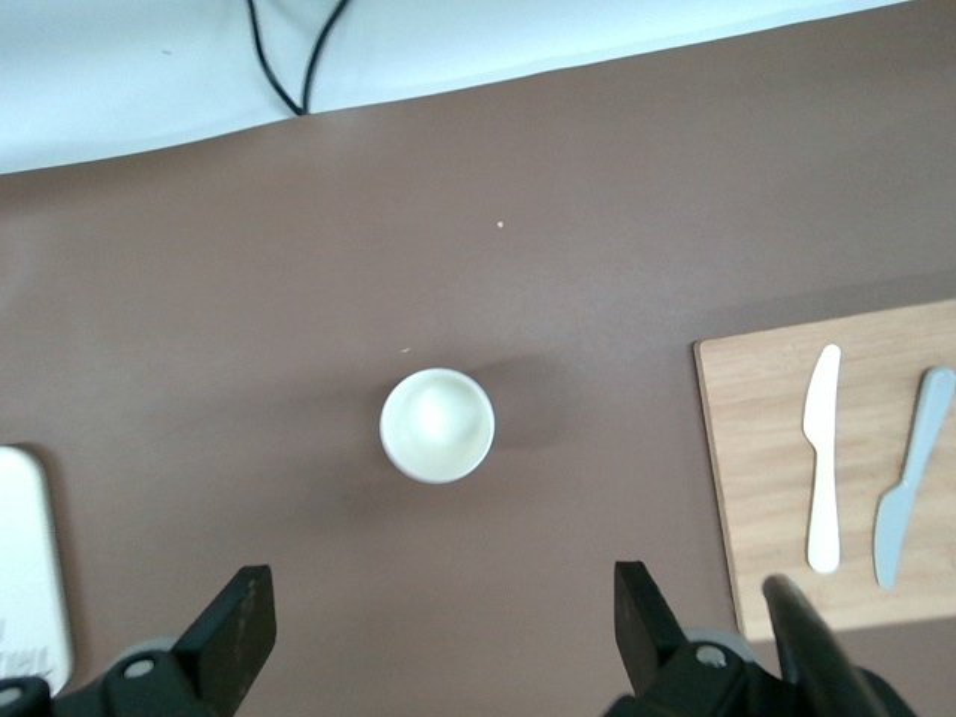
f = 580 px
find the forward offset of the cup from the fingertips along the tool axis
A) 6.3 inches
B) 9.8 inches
B
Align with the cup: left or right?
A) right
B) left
B
